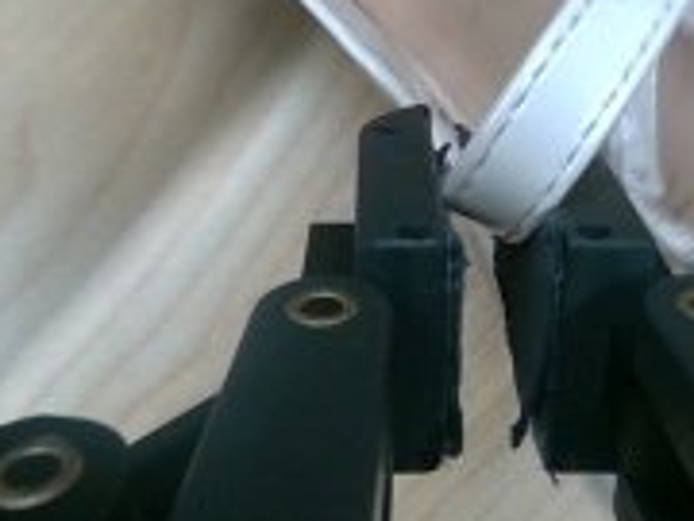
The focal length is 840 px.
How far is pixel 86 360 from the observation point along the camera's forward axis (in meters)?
0.186

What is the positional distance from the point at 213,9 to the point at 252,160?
0.037m

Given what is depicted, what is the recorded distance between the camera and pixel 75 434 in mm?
65

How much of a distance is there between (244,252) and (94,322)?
0.036 meters

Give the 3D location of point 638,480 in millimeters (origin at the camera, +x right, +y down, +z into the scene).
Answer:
(28, 21, 81)

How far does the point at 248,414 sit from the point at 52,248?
136 millimetres

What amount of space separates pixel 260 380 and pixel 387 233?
23 mm

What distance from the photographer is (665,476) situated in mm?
78

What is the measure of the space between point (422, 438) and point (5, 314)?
128mm

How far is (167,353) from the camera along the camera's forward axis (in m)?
0.185

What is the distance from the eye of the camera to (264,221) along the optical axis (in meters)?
0.186

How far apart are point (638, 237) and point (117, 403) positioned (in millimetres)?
132

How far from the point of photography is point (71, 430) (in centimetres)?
6.5

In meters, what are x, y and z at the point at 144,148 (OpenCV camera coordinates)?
(-0.045, -0.025, 0.190)

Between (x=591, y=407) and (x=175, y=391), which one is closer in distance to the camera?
(x=591, y=407)

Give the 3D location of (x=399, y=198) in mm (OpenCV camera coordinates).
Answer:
(6, -7, 92)

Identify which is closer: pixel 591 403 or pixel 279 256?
pixel 591 403

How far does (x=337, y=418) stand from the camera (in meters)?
0.066

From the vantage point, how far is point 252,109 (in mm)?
189

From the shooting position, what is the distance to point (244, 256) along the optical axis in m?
0.186

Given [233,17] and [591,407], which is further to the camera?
[233,17]
